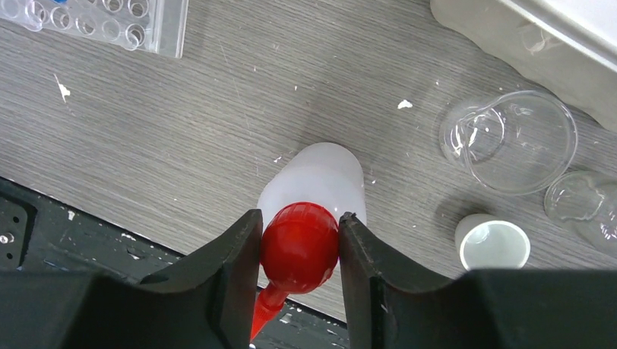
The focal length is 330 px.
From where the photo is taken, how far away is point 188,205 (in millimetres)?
283

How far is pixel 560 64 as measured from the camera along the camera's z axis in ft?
0.732

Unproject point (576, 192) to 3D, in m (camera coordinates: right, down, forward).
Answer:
(0.202, 0.014, 0.246)

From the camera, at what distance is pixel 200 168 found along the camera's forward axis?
0.275 metres

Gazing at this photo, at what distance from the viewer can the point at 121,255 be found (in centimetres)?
30.1

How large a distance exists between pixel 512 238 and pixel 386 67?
14.8cm

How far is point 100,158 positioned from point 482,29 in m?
0.315

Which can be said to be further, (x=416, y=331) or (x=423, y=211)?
(x=423, y=211)

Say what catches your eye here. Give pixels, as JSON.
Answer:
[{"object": "white plastic squeeze bottle", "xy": [315, 175]}]

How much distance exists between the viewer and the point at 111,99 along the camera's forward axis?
0.270 metres

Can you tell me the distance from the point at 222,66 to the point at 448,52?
0.168 metres

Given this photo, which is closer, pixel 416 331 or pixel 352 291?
pixel 416 331

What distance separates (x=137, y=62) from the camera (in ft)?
0.857

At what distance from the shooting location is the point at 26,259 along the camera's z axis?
1.021 feet

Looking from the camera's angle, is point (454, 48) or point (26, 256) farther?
point (26, 256)

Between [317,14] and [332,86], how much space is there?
5.2 centimetres

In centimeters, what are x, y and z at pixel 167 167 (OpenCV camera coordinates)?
(-12.0, -0.6, 27.8)

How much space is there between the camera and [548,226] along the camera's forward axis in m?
0.255
